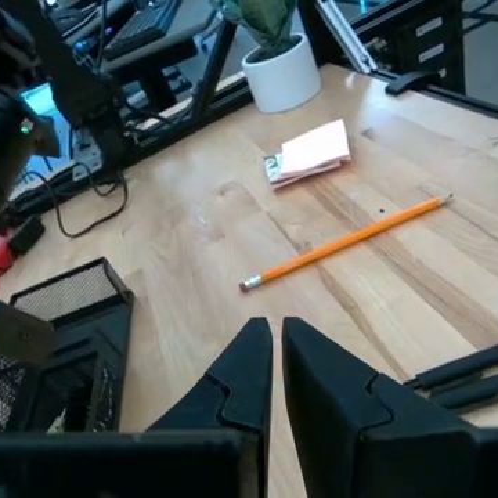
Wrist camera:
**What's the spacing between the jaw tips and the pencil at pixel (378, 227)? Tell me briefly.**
I'd put it at 282 mm.

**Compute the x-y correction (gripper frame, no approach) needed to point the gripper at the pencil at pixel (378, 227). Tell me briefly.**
It's 111 mm right and 49 mm down.

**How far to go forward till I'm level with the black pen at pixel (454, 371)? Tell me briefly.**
Looks like 116 mm.

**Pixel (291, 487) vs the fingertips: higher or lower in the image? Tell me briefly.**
In the image, pixel (291, 487) appears lower than the fingertips.

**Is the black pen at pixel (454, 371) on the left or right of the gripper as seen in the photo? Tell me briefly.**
Hmm, right.

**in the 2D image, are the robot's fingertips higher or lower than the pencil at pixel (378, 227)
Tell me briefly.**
The robot's fingertips are lower in the 2D image.

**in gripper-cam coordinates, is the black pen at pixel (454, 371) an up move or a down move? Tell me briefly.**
It's down.

